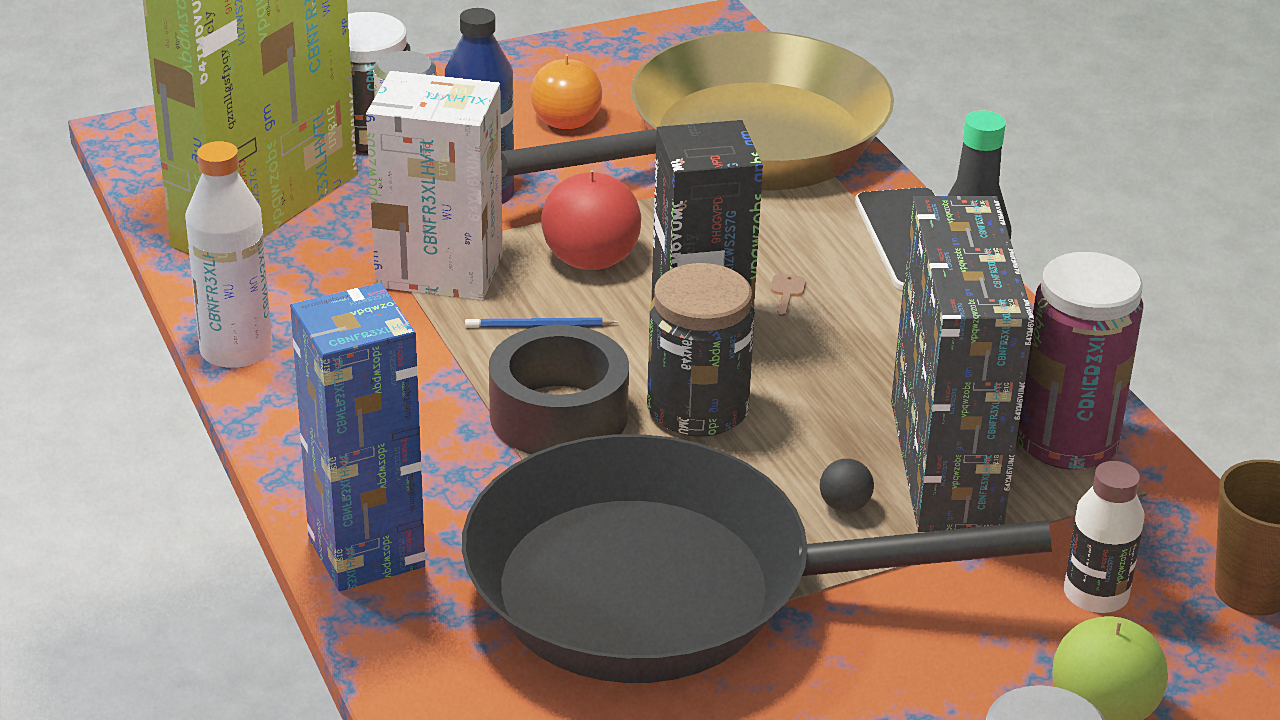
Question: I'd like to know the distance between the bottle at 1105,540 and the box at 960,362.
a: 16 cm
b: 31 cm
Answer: a

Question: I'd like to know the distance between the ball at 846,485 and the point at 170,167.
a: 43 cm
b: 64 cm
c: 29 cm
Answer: b

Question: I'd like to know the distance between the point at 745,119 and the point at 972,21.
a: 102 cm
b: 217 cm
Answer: b

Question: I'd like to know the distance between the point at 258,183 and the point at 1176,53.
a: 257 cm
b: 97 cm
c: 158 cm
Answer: a

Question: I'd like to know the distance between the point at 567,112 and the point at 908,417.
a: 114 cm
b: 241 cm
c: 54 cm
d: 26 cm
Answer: c

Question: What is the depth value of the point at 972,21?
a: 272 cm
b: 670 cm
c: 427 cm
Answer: c

